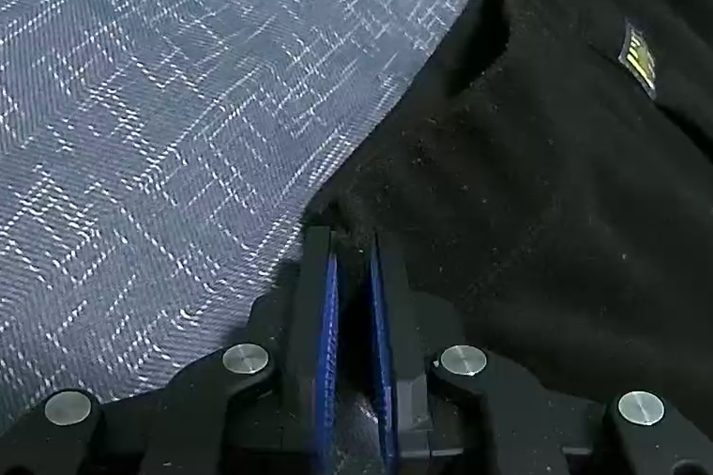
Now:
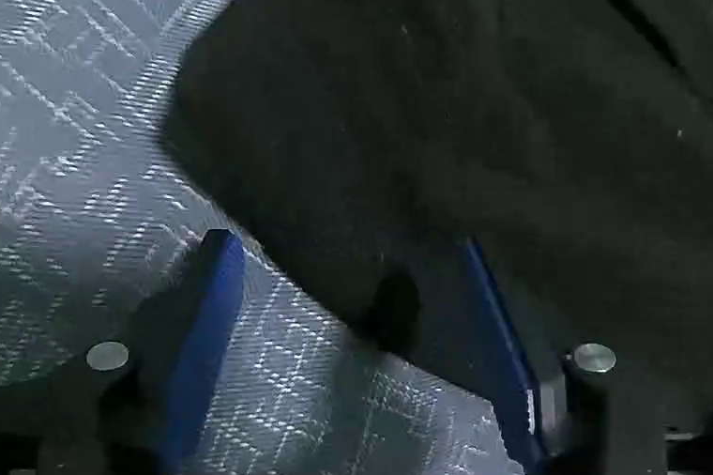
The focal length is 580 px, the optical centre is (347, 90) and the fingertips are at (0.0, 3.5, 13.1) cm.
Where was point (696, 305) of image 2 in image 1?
out of view
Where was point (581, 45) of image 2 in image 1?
[671, 190]
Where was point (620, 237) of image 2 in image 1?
[711, 371]
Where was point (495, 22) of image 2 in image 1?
[594, 178]
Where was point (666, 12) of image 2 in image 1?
out of view
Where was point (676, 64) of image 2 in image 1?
out of view
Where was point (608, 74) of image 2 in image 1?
[697, 217]
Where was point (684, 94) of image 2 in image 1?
out of view
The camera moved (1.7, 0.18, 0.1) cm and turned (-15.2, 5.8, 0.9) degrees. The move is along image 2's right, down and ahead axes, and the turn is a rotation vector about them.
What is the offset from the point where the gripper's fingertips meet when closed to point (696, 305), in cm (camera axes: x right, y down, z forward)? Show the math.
Match in image 1: out of view, so can't triangulate
Depth by eye ≈ 20.4 cm
Right of the camera ≈ 15.0 cm
Down from the camera ≈ 9.2 cm
From the fingertips = (right, down, depth) − fingertips = (15.0, 9.2, 20.4) − (0.0, 3.5, 13.1) = (15.0, 5.7, 7.3) cm
If I closed now, would that point be between the fingertips? no
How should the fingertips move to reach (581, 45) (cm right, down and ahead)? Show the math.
Match in image 1: (671, 190)
Lens distortion: too large to triangulate
Depth by eye ≈ 22.4 cm
Right of the camera ≈ 9.6 cm
Down from the camera ≈ -1.8 cm
From the fingertips = (right, down, depth) − fingertips = (9.6, -1.8, 22.4) − (0.0, 3.5, 13.1) = (9.6, -5.3, 9.3) cm
If I closed now, would that point be between the fingertips? no
